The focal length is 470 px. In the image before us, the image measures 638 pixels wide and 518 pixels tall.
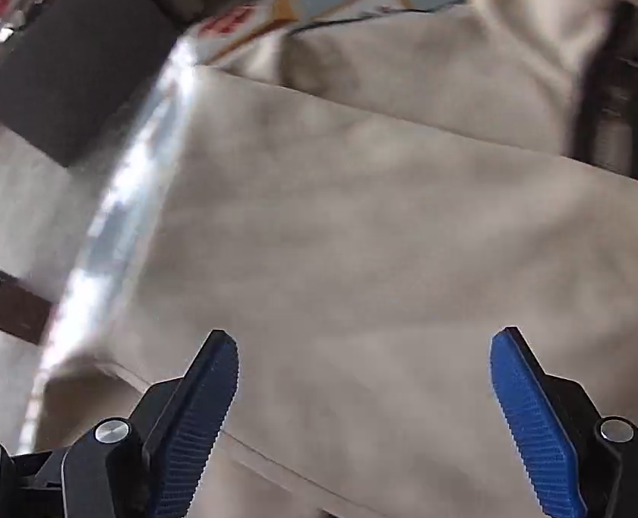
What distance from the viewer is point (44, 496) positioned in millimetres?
67

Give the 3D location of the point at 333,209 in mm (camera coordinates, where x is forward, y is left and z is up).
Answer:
(199, -6, 21)

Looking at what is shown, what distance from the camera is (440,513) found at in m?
0.125

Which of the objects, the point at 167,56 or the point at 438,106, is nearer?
the point at 438,106

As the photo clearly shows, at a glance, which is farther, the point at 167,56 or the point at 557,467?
the point at 167,56

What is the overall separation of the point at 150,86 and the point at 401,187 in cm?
121.5

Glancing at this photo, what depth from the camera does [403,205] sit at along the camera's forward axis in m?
0.185

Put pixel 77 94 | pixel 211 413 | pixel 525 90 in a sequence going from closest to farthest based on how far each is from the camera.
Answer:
pixel 211 413 < pixel 525 90 < pixel 77 94

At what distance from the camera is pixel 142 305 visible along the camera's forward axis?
0.207m

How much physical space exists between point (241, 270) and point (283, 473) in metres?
0.087

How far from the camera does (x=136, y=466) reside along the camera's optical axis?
0.074 meters

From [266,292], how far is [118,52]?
1224mm

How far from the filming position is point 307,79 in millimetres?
239

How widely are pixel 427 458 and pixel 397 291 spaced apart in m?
0.061

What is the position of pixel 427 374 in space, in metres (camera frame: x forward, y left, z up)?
(0.146, -0.035, -0.038)

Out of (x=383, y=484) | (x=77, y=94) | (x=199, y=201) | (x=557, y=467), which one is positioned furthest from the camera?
(x=77, y=94)

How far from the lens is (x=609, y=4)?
175 mm

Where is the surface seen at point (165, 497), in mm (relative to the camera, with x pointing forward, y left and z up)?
(72, 28, -42)

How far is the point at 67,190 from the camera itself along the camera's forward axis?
1.183 metres

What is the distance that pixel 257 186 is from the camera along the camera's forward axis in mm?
222

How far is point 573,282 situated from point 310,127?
0.465 ft

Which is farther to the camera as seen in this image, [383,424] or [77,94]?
[77,94]

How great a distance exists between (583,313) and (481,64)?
12.5 centimetres
